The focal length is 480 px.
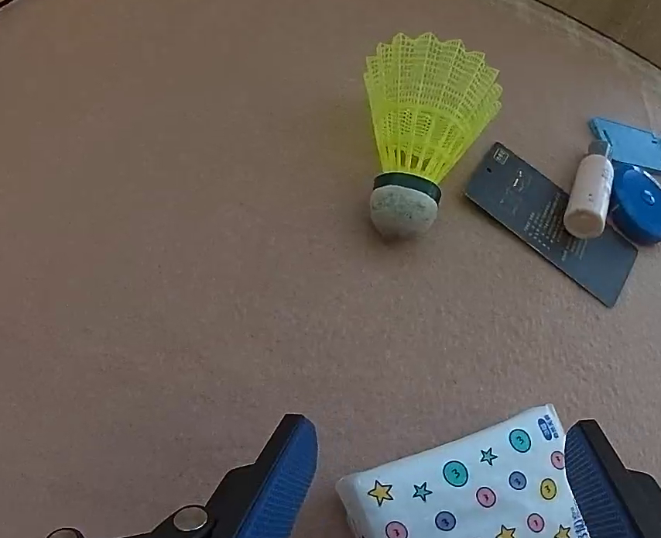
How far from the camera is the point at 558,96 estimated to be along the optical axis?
0.266 m

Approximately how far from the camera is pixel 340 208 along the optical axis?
19.5 centimetres

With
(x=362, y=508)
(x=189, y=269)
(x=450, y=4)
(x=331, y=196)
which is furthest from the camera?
(x=450, y=4)

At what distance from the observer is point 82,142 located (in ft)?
0.612

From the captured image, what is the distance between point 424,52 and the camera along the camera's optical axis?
17.4cm

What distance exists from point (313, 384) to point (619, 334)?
0.479ft

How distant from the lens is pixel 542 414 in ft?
0.465

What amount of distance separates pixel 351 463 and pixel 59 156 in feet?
0.567

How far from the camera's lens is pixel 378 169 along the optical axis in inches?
8.17

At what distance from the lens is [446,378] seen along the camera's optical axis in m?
0.171

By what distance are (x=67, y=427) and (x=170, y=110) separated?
13.8 centimetres

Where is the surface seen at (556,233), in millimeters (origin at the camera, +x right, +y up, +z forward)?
(108, 18, 211)

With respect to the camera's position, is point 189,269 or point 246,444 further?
point 189,269

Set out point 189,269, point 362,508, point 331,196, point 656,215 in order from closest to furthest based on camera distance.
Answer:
point 362,508 < point 189,269 < point 331,196 < point 656,215

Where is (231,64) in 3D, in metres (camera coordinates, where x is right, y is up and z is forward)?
(-0.054, 0.101, 0.221)

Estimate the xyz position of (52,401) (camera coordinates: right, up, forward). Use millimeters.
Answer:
(-100, -42, 141)

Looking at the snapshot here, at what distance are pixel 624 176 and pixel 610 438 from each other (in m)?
0.147

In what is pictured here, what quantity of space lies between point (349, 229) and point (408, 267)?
0.028 metres

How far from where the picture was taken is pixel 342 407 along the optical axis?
0.523 feet

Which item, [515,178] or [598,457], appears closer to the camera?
[598,457]

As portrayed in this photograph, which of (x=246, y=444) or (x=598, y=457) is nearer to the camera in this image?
(x=598, y=457)

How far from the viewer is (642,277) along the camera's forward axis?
0.213m

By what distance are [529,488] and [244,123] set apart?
18.4 cm
